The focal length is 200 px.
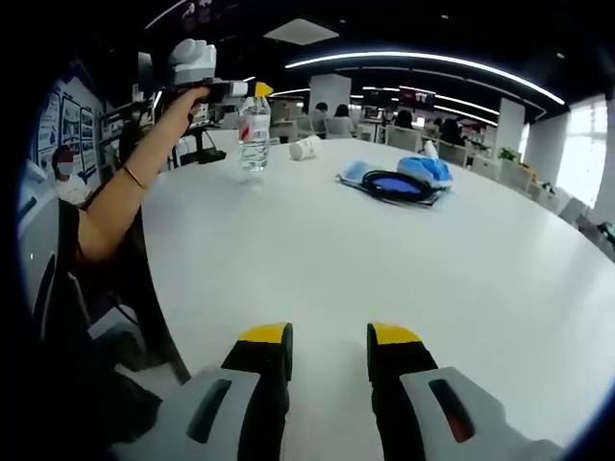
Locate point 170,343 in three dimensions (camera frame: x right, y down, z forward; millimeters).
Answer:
(-119, 85, 107)

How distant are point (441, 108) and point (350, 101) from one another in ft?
7.993

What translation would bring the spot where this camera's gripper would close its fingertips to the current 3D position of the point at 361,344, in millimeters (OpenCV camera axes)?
(15, 24, 3)

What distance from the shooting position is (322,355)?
0.122m

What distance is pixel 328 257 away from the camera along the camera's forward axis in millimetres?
212

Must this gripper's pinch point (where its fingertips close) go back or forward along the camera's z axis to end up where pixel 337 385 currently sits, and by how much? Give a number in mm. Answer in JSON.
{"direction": "back", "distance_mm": 24}

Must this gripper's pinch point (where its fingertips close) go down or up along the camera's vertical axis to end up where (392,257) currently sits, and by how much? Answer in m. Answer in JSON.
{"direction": "up", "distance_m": 0.029}

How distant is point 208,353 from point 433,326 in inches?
6.99

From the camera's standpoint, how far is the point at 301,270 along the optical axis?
0.634ft

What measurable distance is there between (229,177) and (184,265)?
0.311 meters

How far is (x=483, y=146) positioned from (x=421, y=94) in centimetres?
239.1

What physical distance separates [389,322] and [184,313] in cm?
17.1

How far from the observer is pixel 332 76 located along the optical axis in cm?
428.5

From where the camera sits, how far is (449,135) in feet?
7.039

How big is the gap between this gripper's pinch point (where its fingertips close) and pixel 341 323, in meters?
0.023

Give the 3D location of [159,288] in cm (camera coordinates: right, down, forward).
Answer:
(-16.4, 5.4, 14.9)

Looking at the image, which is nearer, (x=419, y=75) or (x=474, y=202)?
(x=474, y=202)

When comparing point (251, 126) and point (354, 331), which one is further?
point (251, 126)

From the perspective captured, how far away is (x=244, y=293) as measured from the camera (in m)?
0.163

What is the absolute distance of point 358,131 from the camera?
11.891ft

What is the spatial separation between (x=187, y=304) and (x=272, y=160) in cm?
50.9

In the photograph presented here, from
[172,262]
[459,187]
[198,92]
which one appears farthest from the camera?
[459,187]

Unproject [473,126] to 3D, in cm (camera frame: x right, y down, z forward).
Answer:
(378.9, -275.7, 362.1)

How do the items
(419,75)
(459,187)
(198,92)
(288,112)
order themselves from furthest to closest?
(288,112) > (419,75) > (459,187) > (198,92)

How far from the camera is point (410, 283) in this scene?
0.184 metres

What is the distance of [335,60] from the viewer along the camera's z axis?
3793 millimetres
